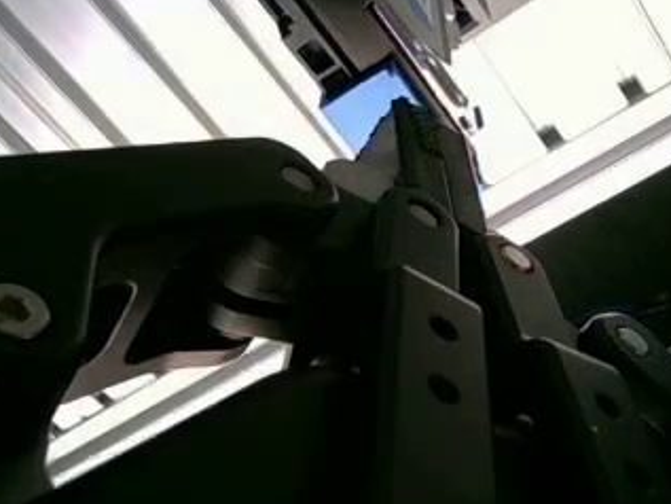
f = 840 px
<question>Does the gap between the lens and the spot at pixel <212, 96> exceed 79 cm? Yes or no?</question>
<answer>No</answer>
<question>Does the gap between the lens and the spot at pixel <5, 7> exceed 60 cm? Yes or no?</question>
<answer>No</answer>
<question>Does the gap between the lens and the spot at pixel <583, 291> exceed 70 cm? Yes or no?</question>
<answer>Yes</answer>
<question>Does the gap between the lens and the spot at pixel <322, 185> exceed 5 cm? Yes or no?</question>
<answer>Yes</answer>
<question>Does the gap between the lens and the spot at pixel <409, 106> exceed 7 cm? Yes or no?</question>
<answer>Yes</answer>
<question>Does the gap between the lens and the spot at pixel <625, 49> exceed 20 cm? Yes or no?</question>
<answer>Yes</answer>
